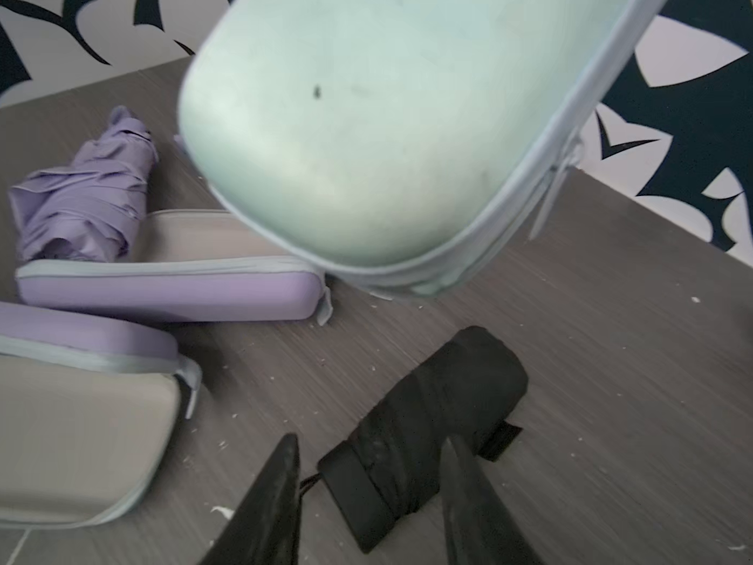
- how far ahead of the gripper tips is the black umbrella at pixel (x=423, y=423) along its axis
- About 3.9in, forward only.
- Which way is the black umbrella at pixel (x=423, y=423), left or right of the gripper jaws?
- Right.
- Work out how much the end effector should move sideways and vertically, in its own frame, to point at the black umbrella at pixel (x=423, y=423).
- Move the gripper 0.9in to the right and 4.4in down.
